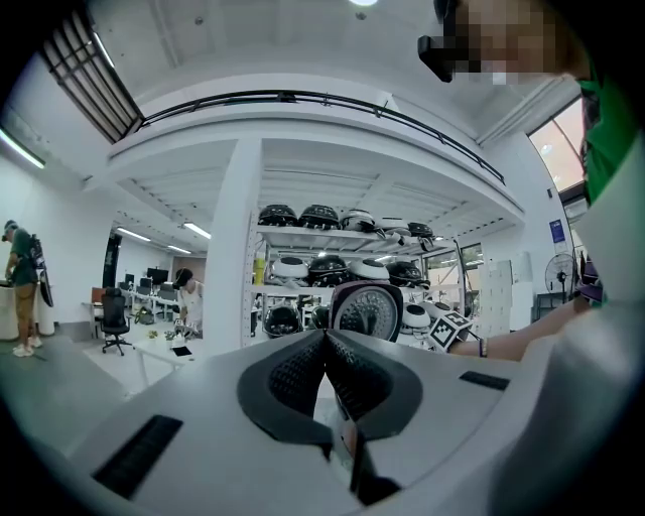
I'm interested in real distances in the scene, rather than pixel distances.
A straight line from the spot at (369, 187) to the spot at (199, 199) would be 3.02 meters long.
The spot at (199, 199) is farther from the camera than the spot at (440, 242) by 1.01 meters.
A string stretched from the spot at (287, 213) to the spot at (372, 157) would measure 1.01 meters.
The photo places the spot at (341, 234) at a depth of 1.12 meters.
